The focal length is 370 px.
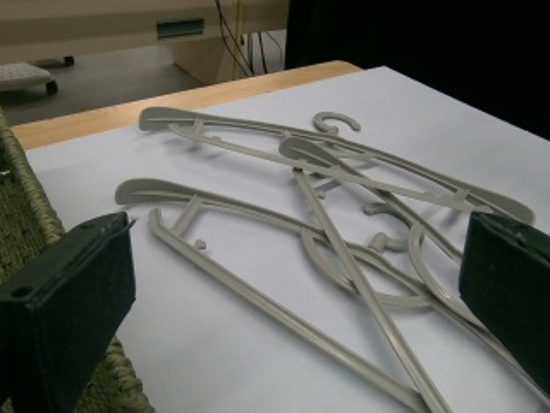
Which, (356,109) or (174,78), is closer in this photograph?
(356,109)

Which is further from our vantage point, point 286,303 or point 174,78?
point 174,78

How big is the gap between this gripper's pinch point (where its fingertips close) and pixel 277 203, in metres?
0.253

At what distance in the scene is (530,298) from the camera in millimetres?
75

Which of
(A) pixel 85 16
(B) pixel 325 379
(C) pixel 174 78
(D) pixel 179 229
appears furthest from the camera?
(C) pixel 174 78

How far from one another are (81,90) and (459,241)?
5.963 feet

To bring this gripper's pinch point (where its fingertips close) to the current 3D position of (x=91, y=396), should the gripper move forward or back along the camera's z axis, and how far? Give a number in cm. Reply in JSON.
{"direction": "forward", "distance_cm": 8.8}

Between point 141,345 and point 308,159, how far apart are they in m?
0.259

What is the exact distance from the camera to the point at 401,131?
1.706ft

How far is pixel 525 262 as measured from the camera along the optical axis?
76 mm

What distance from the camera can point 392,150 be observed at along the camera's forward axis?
0.477 m

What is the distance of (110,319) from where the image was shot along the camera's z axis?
81 millimetres

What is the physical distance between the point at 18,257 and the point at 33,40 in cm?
122.2

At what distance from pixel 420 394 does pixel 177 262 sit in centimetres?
19.1

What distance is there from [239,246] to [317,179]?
13.1 cm

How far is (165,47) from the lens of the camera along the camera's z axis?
2236mm

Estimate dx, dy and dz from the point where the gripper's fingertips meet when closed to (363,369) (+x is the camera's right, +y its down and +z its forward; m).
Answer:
(0.052, 0.097, 0.129)

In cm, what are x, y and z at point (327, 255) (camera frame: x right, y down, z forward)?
(4.4, 4.2, 32.2)

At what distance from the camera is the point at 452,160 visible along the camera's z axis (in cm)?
47.9

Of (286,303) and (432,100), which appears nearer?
(286,303)

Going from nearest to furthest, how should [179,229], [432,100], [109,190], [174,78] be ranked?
[179,229] → [109,190] → [432,100] → [174,78]

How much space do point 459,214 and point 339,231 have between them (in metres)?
0.141

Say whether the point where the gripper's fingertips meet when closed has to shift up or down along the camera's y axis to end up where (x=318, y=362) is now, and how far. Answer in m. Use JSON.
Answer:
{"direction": "down", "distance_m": 0.096}

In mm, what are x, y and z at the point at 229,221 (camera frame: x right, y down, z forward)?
(-42, 13, 338)

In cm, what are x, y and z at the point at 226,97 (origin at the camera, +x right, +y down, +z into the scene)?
(-7.4, -16.4, 55.8)

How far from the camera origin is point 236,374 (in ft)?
0.767

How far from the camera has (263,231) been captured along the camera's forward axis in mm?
335
